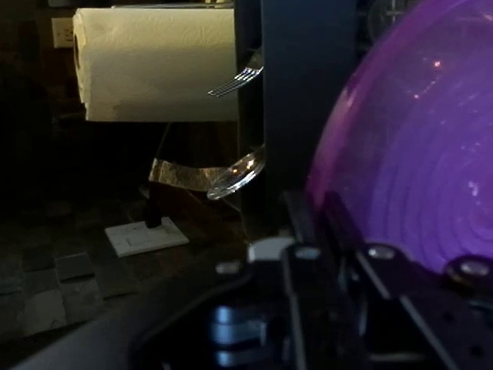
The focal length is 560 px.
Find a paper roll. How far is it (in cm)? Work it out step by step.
Location: (155, 53)
Edge pixels: (155, 7), (156, 121)
Size in pixels = sqrt((156 - 155)**2 + (121 - 7)**2) = 114 px
Real size ~ 13.5 cm
Distance from the camera = focal length * real size / size in pixels = 560 * 13.5 / 114 = 66.3 cm
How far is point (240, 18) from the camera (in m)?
0.523
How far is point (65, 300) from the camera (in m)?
0.748
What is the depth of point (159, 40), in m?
0.654
